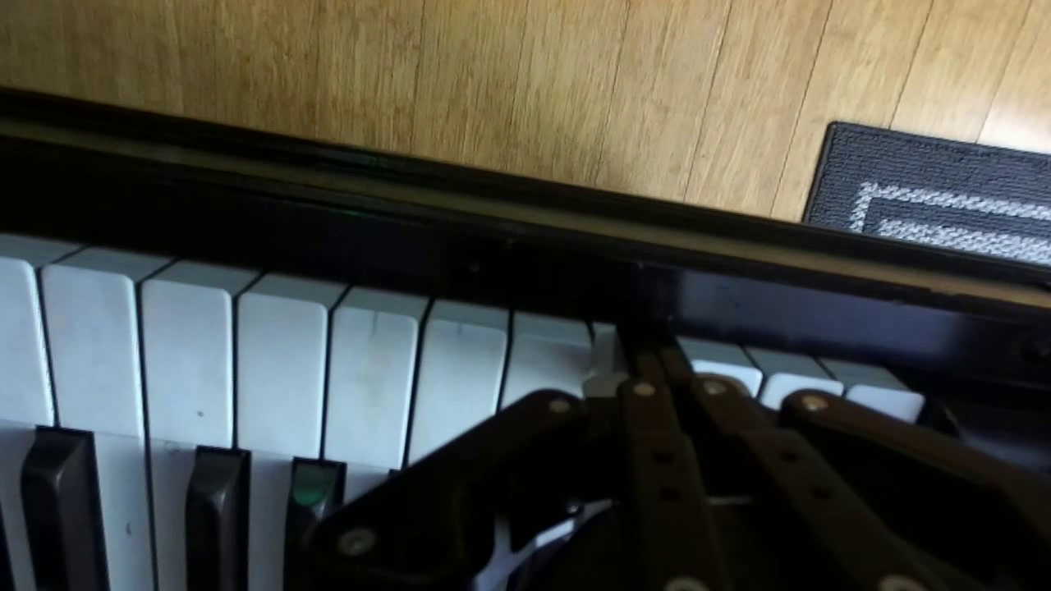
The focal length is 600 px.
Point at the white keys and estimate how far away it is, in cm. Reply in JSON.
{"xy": [374, 378], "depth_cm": 16.3}
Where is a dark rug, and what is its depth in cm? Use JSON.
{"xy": [944, 181], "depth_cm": 89.0}
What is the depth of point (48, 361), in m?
0.16
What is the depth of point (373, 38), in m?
0.86
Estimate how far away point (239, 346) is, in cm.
15.8
